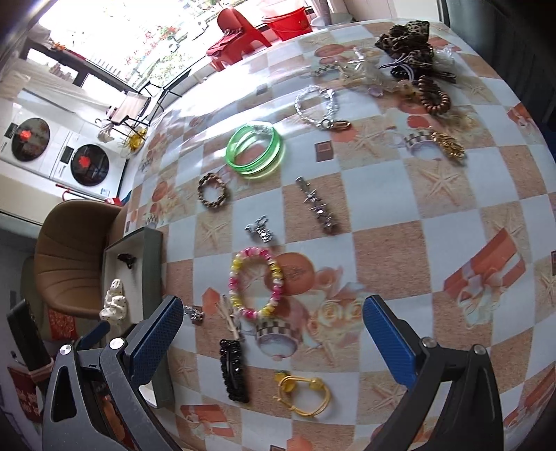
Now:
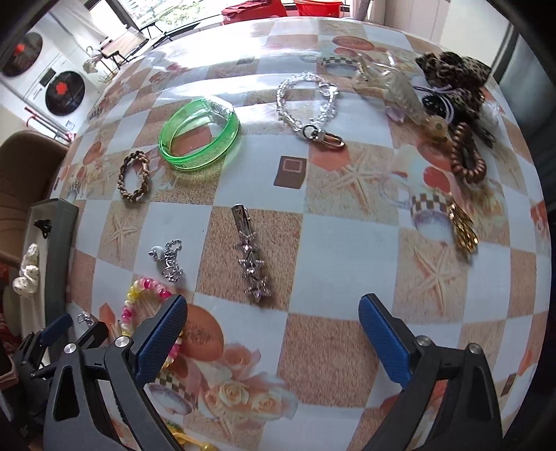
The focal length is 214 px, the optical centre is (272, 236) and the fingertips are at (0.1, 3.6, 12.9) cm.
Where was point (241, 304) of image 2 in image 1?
[320, 238]
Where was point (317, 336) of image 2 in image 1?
[376, 242]
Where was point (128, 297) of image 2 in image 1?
[232, 269]
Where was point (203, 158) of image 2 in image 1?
[264, 161]
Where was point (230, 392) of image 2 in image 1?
[327, 311]
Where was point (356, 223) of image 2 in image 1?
[374, 166]
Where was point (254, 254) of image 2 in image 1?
[319, 201]
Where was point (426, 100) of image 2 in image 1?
[392, 72]
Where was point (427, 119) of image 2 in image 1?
[397, 86]
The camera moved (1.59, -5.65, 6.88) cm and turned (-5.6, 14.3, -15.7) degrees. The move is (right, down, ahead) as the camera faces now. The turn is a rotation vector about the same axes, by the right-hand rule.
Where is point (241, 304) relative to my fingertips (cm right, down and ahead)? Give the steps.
Match in image 1: (320, 238)
Lens distortion: small
With the camera's turn undone = (320, 238) rotated by (5.6, -14.3, 15.7) degrees = (267, 223)
Parallax in y = 223 - 304 = -81 px
Pixels from centre = 223 - 236 = -13 px
Depth = (focal length · move down - pixels from centre · move ahead) / parallax = (214 · (-5.65) - (-13) · 6.88) / (-81) = (-1209.1 - (-89.44)) / (-81) = -1119.66 / (-81) = 13.8 cm
Right of the camera ≈ -2.1 cm
Down from the camera ≈ 4.6 cm
From the fingertips = (right, down, depth) - fingertips = (-2.1, 4.6, 13.8) - (0.1, 3.6, 12.9) = (-2.2, 1.0, 0.9) cm
Would the fingertips close on that exact spot? maybe
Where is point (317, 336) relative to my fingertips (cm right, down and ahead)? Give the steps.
Match in image 1: (376, 242)
Lens distortion: small
With the camera's turn undone = (376, 242) rotated by (5.6, -14.3, 15.7) degrees = (314, 240)
Parallax in y = 240 - 336 = -96 px
Pixels from centre = 240 - 236 = 4 px
Depth = (focal length · move down - pixels from centre · move ahead) / parallax = (214 · (-5.65) - 4 · 6.88) / (-96) = (-1209.1 - 27.52) / (-96) = -1236.62 / (-96) = 12.9 cm
Right of the camera ≈ 3.0 cm
Down from the camera ≈ 6.6 cm
From the fingertips = (right, down, depth) - fingertips = (3.0, 6.6, 12.9) - (0.1, 3.6, 12.9) = (2.9, 3.0, 0.0) cm
Would the fingertips close on that exact spot? no
